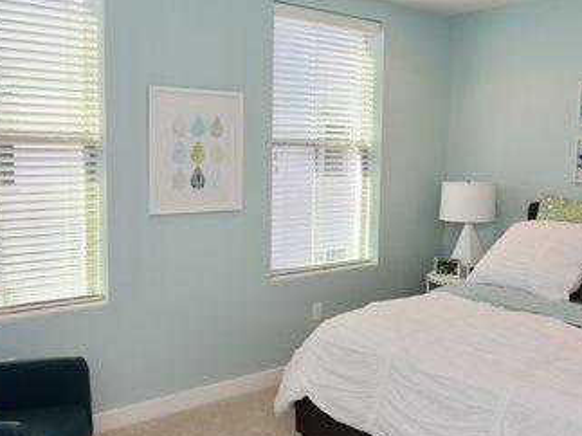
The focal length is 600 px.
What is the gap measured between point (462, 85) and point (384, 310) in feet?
7.55

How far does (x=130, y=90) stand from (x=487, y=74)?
8.55 feet

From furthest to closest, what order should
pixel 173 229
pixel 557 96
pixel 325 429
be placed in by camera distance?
pixel 557 96 > pixel 173 229 > pixel 325 429

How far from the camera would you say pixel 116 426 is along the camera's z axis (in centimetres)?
318

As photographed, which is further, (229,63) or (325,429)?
(229,63)

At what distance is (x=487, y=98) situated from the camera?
4339 millimetres

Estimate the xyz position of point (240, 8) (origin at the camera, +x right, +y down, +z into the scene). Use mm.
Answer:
(-288, -1203, 3428)

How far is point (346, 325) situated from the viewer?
9.06ft

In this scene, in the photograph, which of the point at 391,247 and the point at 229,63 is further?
the point at 391,247

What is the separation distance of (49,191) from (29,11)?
0.85 meters

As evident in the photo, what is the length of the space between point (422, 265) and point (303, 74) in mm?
1756

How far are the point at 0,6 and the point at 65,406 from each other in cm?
182

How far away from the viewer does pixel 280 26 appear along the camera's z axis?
3705mm

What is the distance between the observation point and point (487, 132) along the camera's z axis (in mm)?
4356

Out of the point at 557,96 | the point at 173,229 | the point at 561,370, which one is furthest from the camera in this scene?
the point at 557,96

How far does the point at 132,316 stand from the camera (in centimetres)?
321

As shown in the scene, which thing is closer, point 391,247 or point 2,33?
point 2,33

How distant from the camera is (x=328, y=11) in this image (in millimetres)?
3833

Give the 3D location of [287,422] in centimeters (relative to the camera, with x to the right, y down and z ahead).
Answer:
(-2, 112, 329)

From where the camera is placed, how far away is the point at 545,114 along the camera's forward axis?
399 cm

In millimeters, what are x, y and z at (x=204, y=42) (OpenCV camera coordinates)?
(-478, -972, 3312)

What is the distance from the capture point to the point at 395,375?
242 cm

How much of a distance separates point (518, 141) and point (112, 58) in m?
2.75
